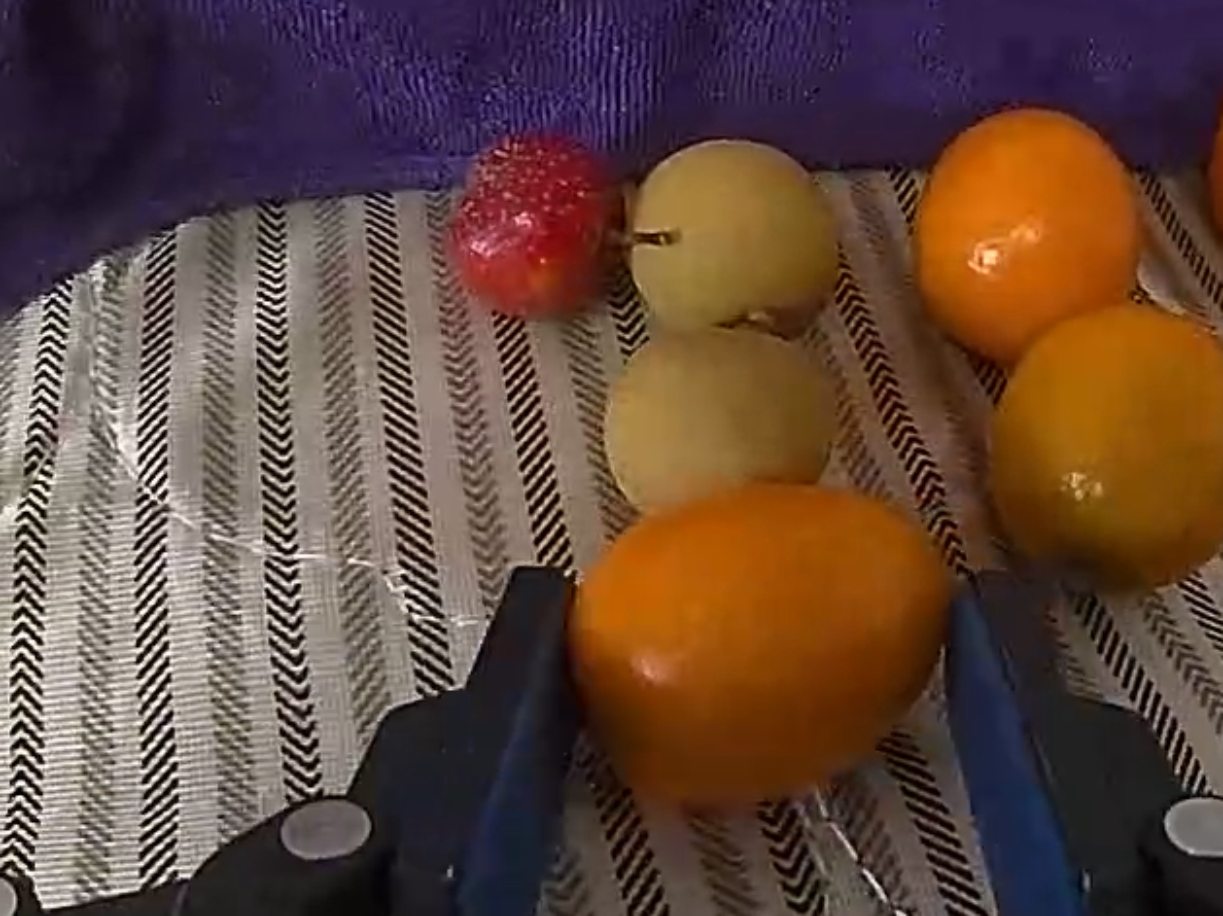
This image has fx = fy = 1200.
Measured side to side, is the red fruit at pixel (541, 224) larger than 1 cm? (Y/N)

Y.

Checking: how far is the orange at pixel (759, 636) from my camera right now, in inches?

4.1 in.

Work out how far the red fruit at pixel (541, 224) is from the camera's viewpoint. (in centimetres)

14.3 cm.

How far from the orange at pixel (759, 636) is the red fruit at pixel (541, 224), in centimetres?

6.1 cm.

